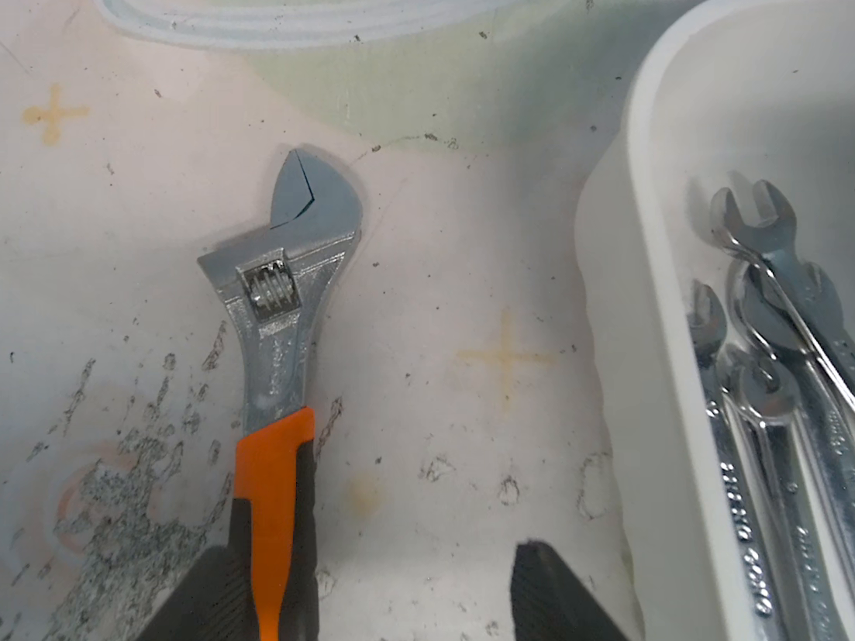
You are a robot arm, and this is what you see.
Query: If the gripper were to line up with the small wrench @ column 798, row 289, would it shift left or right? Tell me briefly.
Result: To grasp the small wrench @ column 798, row 289, the jaws have to slide right.
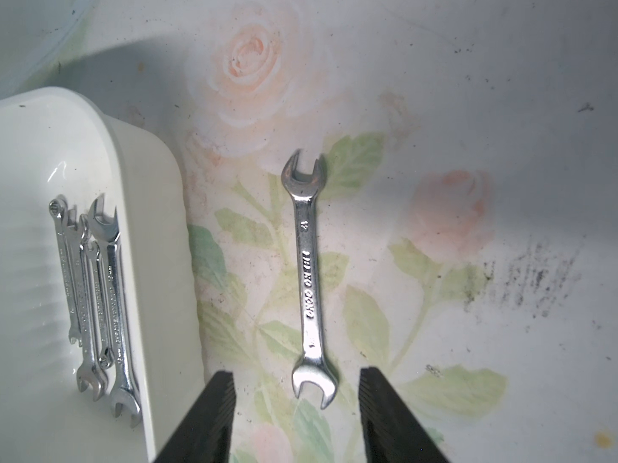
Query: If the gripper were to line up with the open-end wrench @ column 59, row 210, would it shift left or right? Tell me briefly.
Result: To grasp the open-end wrench @ column 59, row 210, the jaws have to slide left.
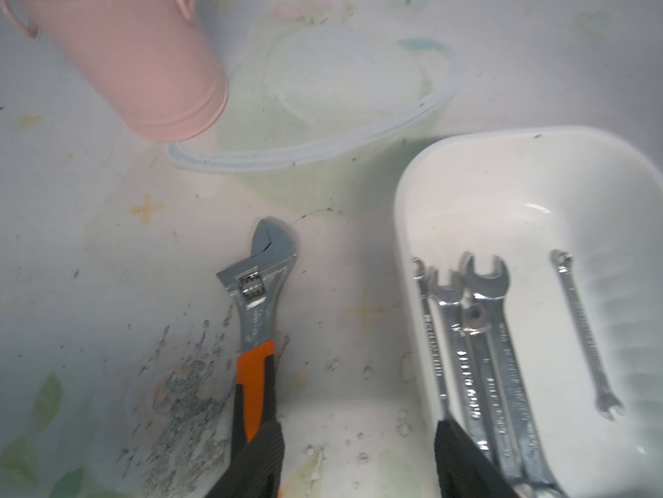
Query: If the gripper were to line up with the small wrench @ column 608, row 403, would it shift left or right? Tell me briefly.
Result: To grasp the small wrench @ column 608, row 403, the jaws have to slide right.
